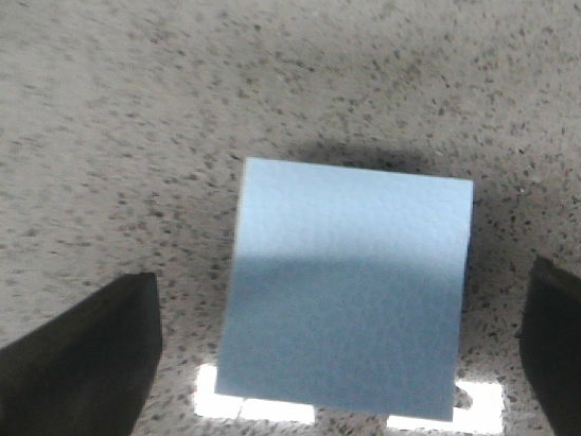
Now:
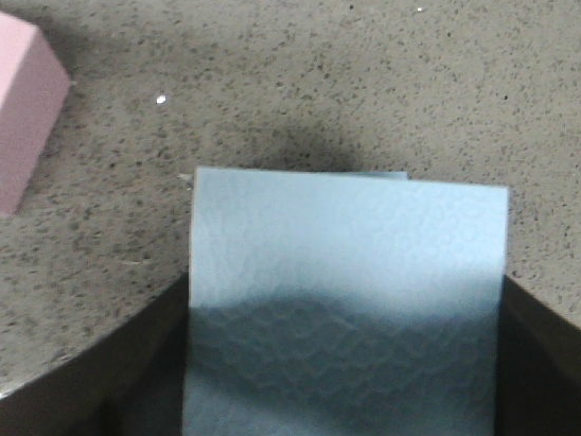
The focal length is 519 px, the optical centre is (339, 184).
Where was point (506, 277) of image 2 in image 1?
on the gripper
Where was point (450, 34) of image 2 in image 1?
out of view
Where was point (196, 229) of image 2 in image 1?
moved
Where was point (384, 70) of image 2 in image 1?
out of view
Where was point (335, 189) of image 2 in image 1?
moved
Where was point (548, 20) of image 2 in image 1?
out of view
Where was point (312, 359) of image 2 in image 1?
moved
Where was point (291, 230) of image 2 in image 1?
moved
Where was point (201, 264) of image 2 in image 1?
moved
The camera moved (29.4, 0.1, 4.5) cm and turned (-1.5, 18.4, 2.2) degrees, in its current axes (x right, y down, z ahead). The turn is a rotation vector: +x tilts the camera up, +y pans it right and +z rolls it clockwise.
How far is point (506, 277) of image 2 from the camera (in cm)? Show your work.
Match in image 1: it moves with the camera, so can't triangulate
Depth by eye ≈ 10.5 cm
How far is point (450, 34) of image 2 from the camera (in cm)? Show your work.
Match in image 1: out of view, so can't triangulate
Depth by eye ≈ 27.8 cm
